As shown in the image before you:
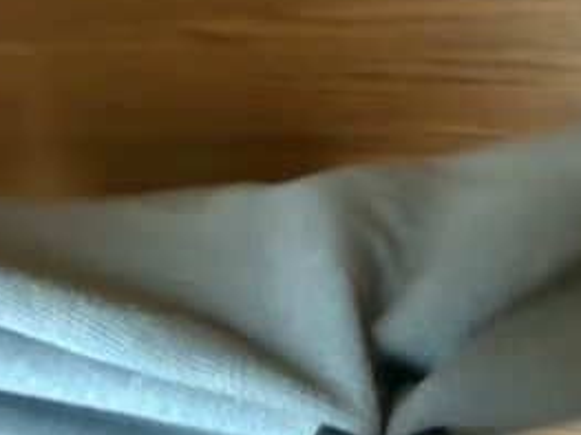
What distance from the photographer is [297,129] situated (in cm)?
41.2

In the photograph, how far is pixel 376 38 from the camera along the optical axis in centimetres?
37.3

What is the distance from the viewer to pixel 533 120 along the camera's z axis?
335mm

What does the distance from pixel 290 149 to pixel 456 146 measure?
0.333ft

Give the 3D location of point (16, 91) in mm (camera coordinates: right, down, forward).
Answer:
(-193, -91, 535)

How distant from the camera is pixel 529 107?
0.34 meters

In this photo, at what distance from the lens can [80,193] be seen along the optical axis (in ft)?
1.71

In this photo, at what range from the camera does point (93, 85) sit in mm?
492

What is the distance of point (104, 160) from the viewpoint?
501 mm

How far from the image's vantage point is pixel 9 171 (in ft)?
1.82

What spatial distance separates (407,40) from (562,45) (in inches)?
3.15

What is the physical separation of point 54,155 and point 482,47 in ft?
1.05

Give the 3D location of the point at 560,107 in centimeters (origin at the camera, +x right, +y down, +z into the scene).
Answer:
(12.9, -5.3, 32.7)

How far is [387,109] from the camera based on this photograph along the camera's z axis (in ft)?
1.24

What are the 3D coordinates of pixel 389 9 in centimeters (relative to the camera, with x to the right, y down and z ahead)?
(5.2, -10.8, 36.6)
